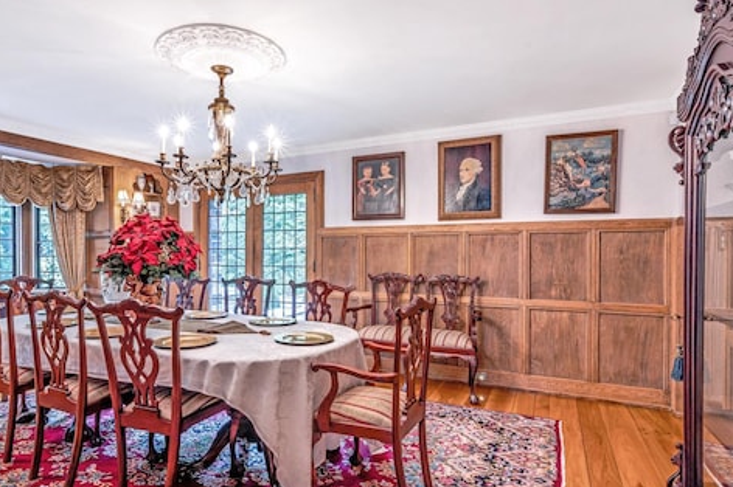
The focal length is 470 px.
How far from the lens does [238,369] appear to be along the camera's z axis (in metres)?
2.13

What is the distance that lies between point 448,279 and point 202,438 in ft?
8.55

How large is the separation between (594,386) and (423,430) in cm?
236

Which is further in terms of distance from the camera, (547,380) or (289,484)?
(547,380)

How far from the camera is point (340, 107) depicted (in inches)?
154

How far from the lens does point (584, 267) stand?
426 cm

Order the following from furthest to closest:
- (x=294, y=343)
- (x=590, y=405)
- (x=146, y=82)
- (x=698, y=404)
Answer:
(x=590, y=405) → (x=146, y=82) → (x=294, y=343) → (x=698, y=404)

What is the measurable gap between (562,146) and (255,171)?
275cm

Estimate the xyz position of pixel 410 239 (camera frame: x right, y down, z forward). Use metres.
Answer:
(0.43, -0.04, 4.86)

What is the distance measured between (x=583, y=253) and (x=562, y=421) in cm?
144

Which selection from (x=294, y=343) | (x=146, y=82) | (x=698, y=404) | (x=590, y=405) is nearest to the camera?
(x=698, y=404)

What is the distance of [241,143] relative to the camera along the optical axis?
17.0 feet

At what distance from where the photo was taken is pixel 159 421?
2139 millimetres

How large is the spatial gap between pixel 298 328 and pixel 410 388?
947mm

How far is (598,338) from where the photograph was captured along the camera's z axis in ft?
13.7

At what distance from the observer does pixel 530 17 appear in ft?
8.10

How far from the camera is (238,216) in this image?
584 cm

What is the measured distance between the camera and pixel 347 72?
3131mm

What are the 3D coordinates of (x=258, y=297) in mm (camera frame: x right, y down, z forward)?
(-1303, 642, 5559)

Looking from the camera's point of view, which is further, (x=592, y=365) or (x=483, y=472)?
(x=592, y=365)

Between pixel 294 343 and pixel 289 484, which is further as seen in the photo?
pixel 294 343

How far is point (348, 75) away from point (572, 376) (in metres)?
3.13

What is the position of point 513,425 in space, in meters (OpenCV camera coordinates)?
(1.02, 1.29, 3.45)
